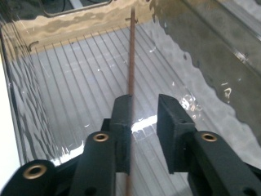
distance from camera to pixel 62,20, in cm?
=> 21.5
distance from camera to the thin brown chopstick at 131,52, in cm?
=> 22.2
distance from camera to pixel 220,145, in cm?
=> 6.6
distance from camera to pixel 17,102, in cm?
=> 10.1
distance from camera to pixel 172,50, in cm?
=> 20.6
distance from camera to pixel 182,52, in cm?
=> 19.2
